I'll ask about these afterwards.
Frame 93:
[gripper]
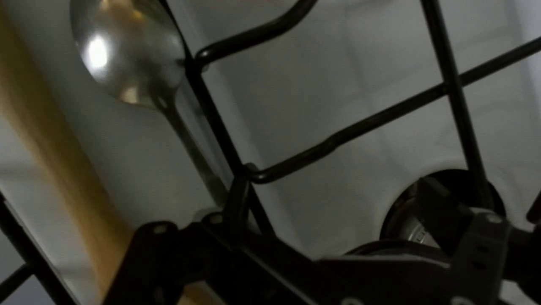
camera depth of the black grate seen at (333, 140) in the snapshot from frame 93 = 152 millimetres
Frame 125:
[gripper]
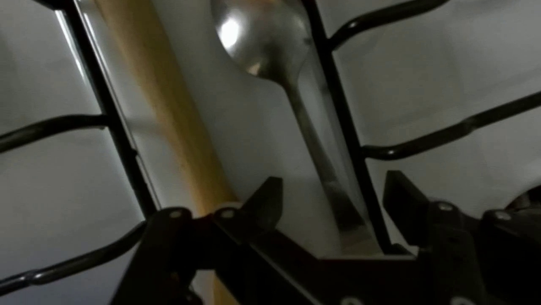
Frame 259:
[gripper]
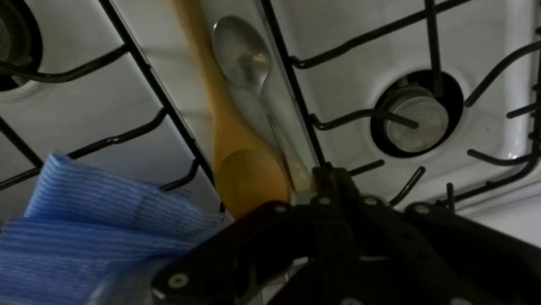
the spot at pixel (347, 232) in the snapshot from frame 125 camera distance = 170 millimetres
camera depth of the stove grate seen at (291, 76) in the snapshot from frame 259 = 278 millimetres
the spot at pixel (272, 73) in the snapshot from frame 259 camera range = 271 millimetres
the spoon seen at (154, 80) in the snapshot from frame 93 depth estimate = 137 millimetres
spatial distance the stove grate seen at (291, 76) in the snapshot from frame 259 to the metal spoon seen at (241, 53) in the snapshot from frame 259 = 54 millimetres
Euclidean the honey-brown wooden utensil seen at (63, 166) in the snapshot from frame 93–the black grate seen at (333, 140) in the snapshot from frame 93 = 126 millimetres
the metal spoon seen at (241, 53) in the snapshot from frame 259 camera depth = 245 millimetres
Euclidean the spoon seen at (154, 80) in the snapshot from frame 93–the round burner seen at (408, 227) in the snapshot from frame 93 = 190 millimetres
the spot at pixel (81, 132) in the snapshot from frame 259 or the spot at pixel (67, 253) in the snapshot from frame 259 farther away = the spot at pixel (81, 132) in the snapshot from frame 259
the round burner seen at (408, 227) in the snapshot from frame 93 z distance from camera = 220 millimetres
